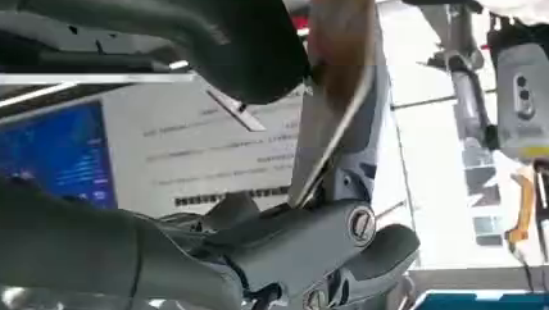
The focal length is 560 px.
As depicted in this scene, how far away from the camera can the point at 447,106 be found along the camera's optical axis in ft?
18.62

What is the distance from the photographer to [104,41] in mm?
1143

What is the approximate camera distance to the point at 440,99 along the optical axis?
225.73 inches

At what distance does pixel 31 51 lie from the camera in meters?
1.03

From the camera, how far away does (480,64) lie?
1.87 m

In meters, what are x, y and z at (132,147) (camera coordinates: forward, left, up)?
(7.030, 1.755, 0.100)

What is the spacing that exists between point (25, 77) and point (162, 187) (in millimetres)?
6004

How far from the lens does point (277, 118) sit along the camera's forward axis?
19.179ft

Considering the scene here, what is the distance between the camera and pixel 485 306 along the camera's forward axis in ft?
13.26

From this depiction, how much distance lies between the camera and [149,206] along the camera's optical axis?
6974 mm

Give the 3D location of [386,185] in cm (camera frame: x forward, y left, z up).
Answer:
(583.8, -118.6, -31.1)

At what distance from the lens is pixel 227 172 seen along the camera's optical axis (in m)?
6.30

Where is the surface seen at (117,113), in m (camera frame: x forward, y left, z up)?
(7.131, 1.983, 0.540)
